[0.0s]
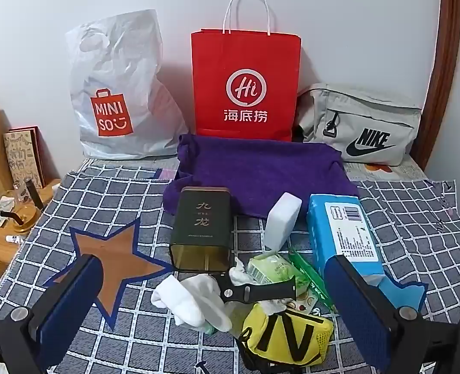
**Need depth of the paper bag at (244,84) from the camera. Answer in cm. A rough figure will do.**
53 cm

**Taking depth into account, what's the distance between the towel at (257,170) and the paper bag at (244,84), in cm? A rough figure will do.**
19 cm

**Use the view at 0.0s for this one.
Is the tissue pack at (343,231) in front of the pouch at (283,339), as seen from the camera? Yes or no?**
no

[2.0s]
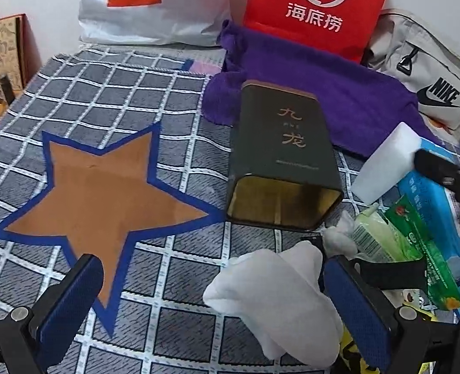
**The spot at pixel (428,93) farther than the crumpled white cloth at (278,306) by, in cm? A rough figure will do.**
28 cm

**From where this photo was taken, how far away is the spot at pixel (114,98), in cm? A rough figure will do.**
28 cm

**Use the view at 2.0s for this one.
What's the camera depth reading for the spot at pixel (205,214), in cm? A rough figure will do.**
21 cm

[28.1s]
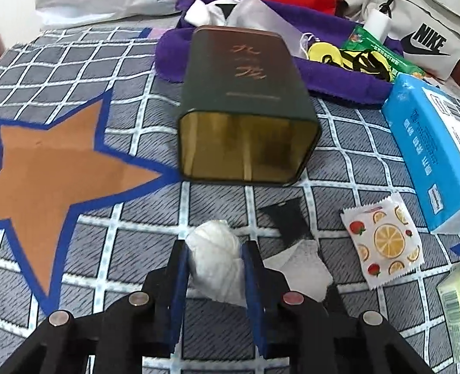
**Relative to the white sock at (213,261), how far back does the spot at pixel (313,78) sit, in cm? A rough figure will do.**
12 cm

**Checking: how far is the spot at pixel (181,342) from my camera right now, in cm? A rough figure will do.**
12 cm

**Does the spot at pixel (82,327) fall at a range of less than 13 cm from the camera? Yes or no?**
yes

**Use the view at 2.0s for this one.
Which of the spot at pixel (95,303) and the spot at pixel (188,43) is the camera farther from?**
the spot at pixel (188,43)

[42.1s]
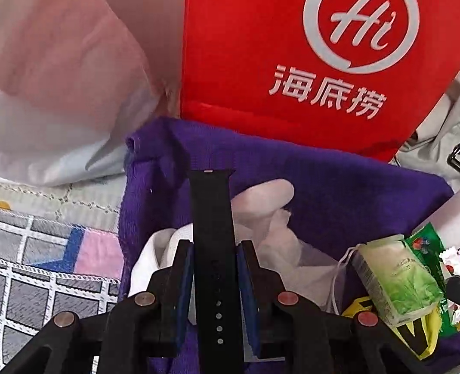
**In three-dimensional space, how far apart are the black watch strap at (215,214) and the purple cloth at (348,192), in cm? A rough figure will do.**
16 cm

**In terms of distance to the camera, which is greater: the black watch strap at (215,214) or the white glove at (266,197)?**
the white glove

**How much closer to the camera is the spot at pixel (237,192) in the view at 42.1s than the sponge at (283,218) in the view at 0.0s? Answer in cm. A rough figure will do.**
13 cm

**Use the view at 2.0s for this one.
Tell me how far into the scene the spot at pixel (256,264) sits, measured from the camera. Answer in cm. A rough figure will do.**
12 cm

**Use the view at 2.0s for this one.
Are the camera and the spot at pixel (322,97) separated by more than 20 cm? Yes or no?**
yes

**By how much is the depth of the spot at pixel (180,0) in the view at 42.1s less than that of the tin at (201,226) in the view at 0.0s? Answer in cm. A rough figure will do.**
14 cm

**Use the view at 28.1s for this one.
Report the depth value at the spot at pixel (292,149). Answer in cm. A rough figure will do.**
15 cm

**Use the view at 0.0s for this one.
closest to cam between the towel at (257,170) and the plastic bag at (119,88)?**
the plastic bag

